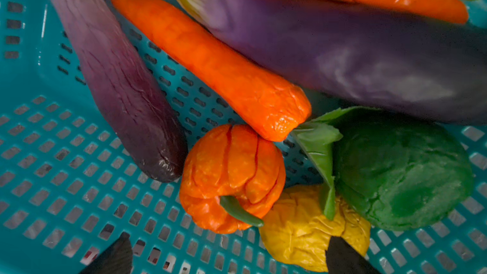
Question: Putting the green vegetable near column 401, row 171 into the spot the yellow vegetable near column 300, row 230 currently occupies means moving it which way in the image, left or right?
Answer: left

Question: Which sits closer to the frame's left border: the yellow vegetable near column 300, row 230 or the green vegetable near column 401, row 171?
Answer: the yellow vegetable

